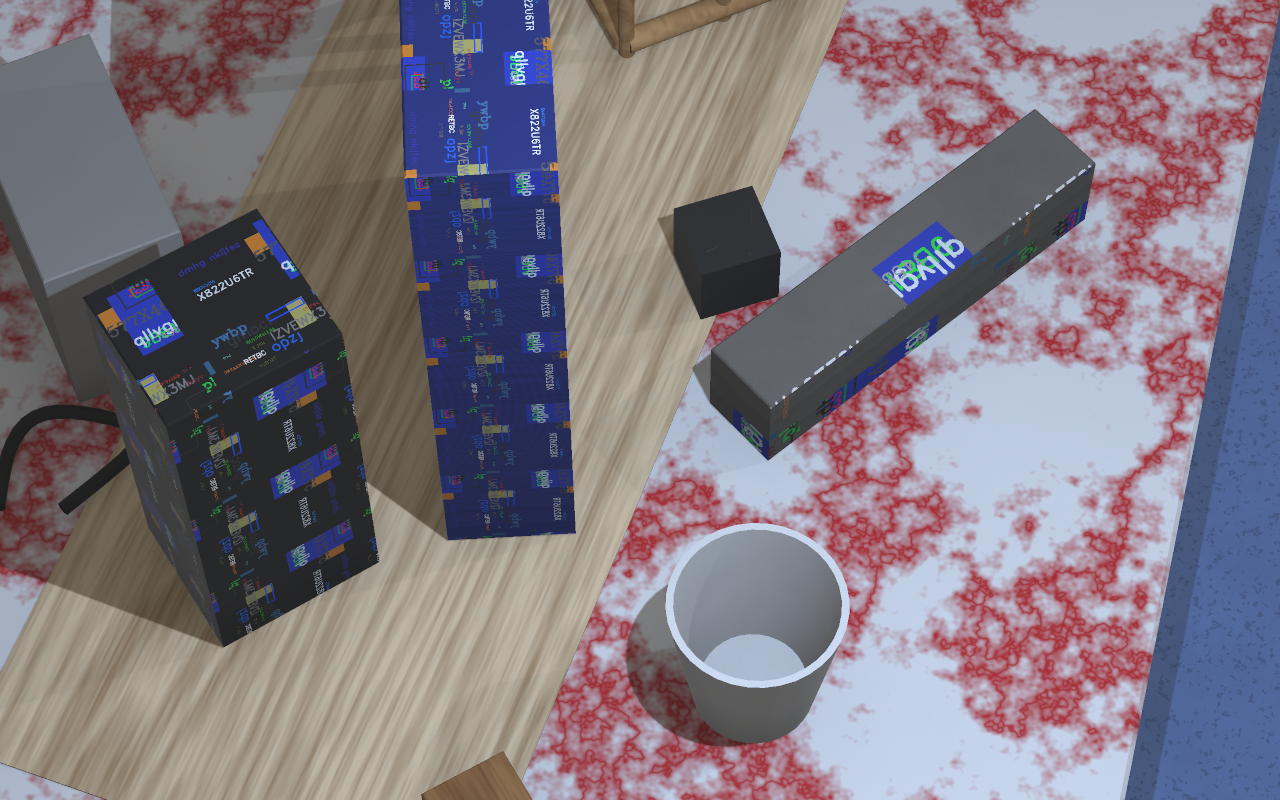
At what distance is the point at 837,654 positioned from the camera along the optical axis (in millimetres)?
1384

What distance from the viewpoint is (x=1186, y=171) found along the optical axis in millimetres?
1503

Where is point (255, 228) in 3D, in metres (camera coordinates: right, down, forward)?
(-0.146, -0.065, 1.268)

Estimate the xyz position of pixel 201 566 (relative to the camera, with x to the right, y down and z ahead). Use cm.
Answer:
(-17.4, 6.6, 132.5)

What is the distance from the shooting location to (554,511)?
1393 mm

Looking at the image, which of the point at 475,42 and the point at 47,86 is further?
the point at 47,86

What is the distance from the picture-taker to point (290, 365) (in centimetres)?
124.1

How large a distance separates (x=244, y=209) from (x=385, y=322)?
0.089 meters

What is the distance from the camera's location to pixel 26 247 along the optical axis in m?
1.378

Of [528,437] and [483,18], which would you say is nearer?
[483,18]

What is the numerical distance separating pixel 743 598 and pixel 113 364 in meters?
0.277

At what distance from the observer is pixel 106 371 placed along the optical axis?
4.247 ft

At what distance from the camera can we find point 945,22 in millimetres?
1546

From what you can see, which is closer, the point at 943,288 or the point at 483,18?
the point at 483,18

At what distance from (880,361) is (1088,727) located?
0.608 ft

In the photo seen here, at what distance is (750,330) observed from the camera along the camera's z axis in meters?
1.409

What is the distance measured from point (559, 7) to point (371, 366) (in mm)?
209
